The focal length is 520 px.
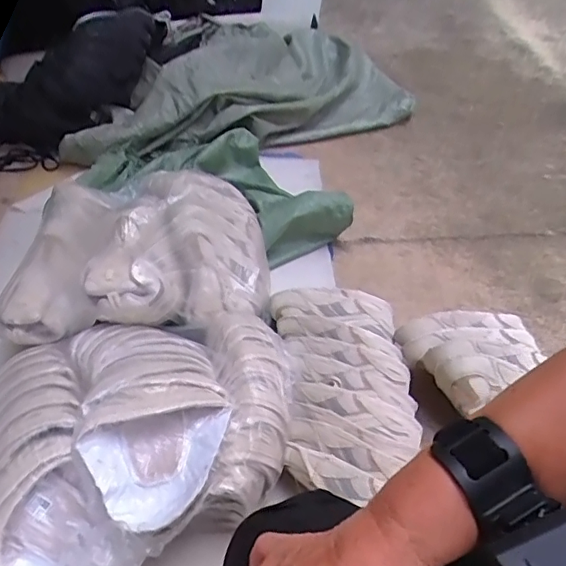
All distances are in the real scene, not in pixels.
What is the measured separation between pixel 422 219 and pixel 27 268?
884 millimetres

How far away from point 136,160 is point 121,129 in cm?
9.2

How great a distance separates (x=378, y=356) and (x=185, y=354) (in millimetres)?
295

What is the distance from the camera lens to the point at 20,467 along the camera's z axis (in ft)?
2.168

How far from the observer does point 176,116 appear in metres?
1.370

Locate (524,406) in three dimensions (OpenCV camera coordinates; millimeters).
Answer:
(129, 66, 279)

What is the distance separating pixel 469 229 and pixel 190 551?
0.926 m

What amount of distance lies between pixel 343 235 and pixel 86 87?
87.6 cm

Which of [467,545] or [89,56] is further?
[89,56]

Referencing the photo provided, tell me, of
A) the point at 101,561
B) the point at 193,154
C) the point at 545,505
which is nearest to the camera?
the point at 545,505

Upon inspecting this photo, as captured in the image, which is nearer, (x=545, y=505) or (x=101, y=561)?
(x=545, y=505)

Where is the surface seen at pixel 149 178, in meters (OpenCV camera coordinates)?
(-0.288, -0.224, 1.123)

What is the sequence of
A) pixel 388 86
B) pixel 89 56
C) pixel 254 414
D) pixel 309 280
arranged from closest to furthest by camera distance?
pixel 254 414 < pixel 309 280 < pixel 89 56 < pixel 388 86

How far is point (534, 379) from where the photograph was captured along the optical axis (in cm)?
29.3

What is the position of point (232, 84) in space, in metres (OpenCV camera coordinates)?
(-0.151, -0.590, 1.554)

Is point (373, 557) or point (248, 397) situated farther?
point (248, 397)

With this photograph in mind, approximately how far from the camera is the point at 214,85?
4.949 feet

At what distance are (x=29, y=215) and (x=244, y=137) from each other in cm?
59.2

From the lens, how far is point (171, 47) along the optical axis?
1.667m

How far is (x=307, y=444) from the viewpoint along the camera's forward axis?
756 mm

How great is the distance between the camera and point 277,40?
5.777 feet

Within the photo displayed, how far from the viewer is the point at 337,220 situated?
1.142m

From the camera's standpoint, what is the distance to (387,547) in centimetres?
25.5
